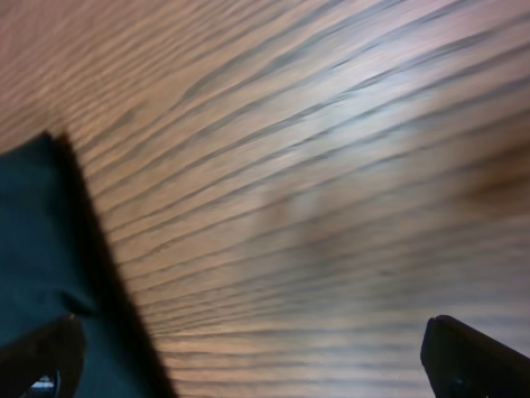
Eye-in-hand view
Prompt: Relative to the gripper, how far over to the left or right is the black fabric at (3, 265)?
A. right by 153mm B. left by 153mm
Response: B.

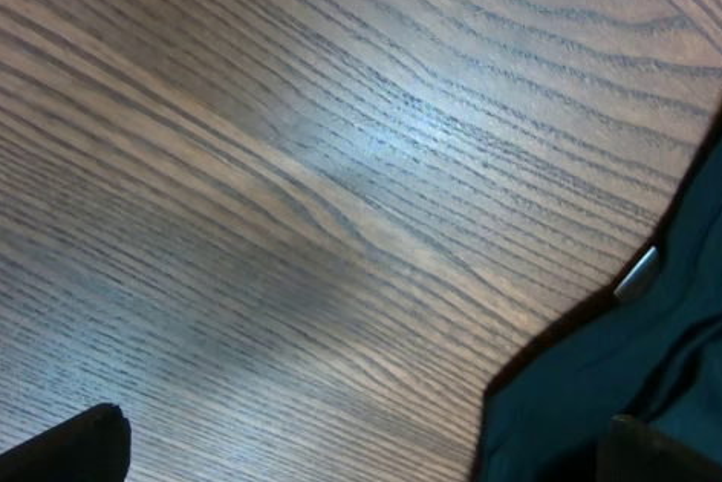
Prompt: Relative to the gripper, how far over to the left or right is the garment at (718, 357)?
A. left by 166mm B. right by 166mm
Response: B.

